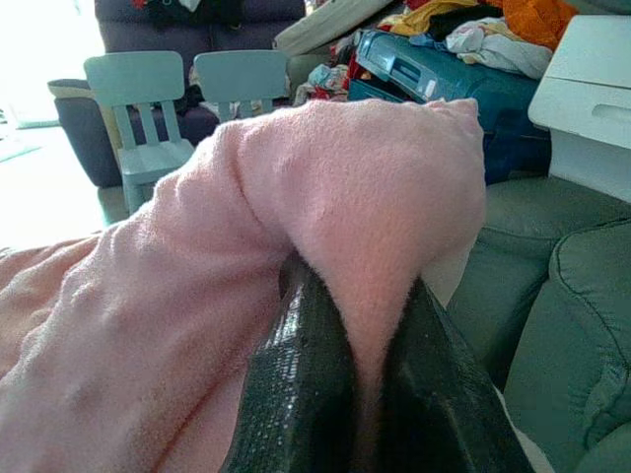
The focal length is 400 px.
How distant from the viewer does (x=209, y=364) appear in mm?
94

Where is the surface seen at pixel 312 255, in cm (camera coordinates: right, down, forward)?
(-0.1, 0.5, 7.2)

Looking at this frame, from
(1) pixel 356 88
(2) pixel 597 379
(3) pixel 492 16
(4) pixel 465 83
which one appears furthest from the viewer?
(1) pixel 356 88

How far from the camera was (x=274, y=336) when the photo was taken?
62mm

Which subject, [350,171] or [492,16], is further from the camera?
[492,16]

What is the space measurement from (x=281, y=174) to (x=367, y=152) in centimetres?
1.9

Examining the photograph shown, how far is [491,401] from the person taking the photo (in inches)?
2.27

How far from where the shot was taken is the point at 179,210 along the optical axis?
10.9 cm

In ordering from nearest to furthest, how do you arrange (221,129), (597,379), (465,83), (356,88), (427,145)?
(427,145) < (221,129) < (597,379) < (465,83) < (356,88)

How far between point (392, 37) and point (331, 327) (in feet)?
3.937

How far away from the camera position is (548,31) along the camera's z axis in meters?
0.892

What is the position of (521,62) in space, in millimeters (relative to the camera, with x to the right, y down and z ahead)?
(442, -358, 865)

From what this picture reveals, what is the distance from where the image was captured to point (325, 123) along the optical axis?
0.284 feet

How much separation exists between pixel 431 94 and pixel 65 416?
0.955m

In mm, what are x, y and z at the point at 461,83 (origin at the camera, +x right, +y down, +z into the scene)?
(306, -306, 843)

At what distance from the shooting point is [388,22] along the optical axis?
1.199m

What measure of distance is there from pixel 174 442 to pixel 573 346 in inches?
26.07

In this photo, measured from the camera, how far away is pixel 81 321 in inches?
4.16

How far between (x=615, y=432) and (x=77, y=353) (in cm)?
68.1

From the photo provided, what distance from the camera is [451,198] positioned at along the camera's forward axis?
0.079m

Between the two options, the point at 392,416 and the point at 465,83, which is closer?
the point at 392,416

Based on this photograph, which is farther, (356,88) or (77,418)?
(356,88)

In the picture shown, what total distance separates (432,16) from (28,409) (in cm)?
118.6
